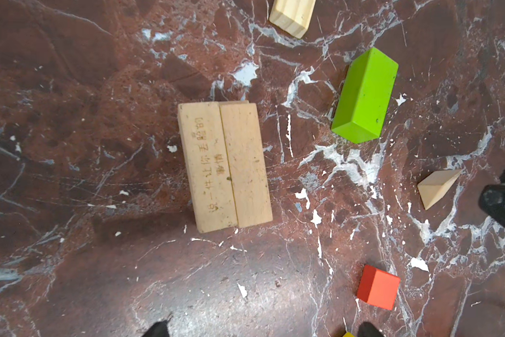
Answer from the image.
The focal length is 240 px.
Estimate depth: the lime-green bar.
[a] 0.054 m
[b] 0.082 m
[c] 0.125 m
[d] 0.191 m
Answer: [d] 0.191 m
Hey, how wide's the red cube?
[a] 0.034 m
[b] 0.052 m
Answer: [a] 0.034 m
